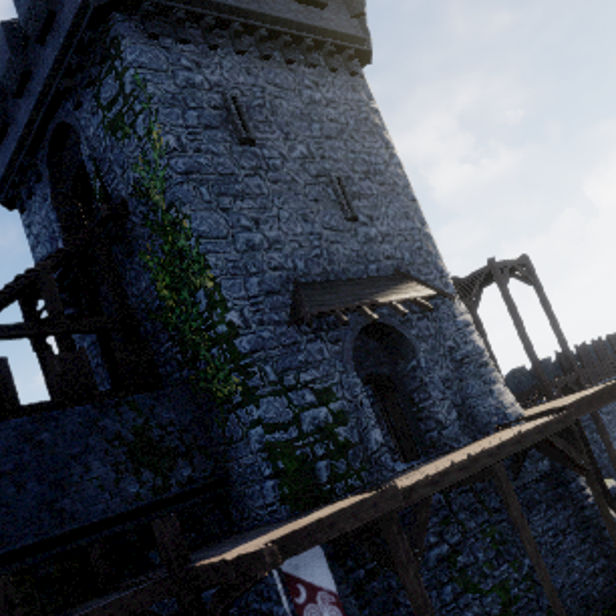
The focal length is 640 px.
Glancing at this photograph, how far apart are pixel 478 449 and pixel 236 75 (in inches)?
498

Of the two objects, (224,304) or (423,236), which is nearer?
(224,304)

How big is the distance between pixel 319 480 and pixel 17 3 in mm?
16296

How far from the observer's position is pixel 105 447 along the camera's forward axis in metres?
14.3

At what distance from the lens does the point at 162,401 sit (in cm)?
1582

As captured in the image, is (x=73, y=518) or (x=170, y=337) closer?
(x=73, y=518)

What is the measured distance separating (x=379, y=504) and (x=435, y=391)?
7.51m

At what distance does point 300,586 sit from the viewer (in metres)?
10.7

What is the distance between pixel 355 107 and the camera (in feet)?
74.6

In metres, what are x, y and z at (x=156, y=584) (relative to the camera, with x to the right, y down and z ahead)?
(-2.60, 4.73, 10.51)

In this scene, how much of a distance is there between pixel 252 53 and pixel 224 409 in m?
11.3

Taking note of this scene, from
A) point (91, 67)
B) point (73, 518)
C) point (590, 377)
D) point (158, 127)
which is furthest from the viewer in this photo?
point (590, 377)

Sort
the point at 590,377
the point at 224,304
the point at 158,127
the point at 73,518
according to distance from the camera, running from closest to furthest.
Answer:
the point at 73,518
the point at 224,304
the point at 158,127
the point at 590,377

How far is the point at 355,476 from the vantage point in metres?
16.0

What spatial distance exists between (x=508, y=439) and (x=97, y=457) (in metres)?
9.66

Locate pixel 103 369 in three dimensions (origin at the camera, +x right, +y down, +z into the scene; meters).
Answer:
(-6.63, 2.03, 20.45)

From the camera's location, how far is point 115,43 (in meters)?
17.6

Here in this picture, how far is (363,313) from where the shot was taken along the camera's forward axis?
1771cm

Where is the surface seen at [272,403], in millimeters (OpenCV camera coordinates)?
(-878, 2343, 15350)

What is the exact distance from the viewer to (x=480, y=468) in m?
14.6

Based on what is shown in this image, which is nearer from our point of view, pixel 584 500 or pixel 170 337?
pixel 170 337

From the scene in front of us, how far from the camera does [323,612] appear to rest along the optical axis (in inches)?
426

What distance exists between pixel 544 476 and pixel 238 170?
13007 mm
